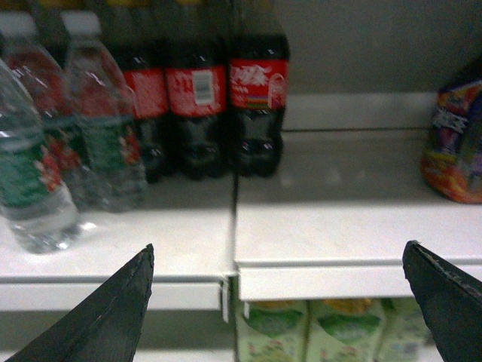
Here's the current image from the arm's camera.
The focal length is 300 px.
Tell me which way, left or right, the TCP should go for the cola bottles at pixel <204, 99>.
Left
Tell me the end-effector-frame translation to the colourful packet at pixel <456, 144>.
23.6 centimeters to the right, 6.3 centimeters down, 26.0 centimeters forward
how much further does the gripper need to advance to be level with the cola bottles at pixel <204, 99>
31.5 centimeters
